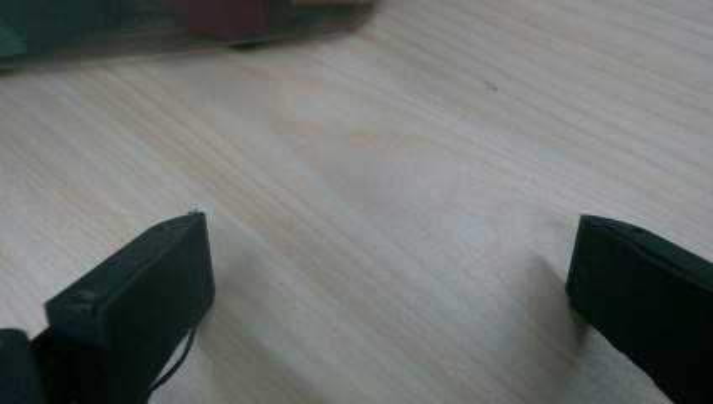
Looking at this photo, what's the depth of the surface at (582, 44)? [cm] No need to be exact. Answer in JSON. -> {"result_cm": 14}
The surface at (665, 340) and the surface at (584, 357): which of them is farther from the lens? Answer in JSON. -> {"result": "surface at (584, 357)"}
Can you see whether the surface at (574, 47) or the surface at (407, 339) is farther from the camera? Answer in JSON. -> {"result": "surface at (574, 47)"}
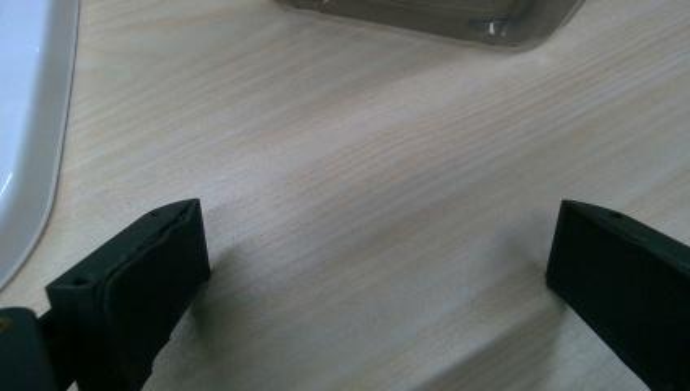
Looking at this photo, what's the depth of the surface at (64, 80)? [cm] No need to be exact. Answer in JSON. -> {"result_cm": 13}
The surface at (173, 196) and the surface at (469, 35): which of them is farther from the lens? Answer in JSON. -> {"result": "surface at (469, 35)"}
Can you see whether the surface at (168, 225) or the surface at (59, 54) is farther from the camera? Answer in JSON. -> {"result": "surface at (59, 54)"}
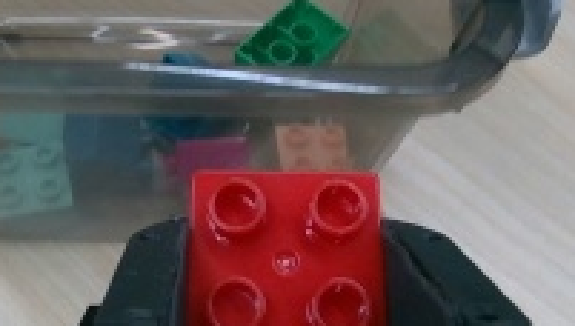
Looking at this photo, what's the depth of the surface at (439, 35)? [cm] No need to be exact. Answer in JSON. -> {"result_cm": 21}
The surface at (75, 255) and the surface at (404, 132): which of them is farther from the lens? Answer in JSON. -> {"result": "surface at (75, 255)"}
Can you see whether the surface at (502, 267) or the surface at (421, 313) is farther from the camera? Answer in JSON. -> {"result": "surface at (502, 267)"}
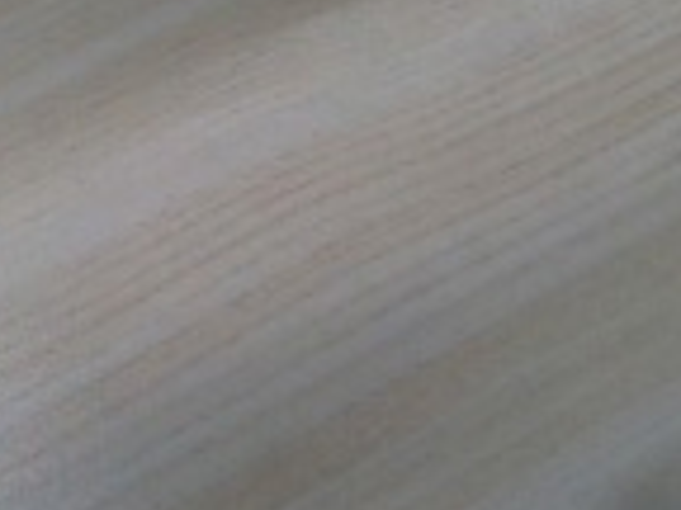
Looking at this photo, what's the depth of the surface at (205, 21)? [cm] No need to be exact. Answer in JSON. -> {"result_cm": 14}
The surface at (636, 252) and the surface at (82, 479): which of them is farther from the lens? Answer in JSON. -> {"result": "surface at (636, 252)"}
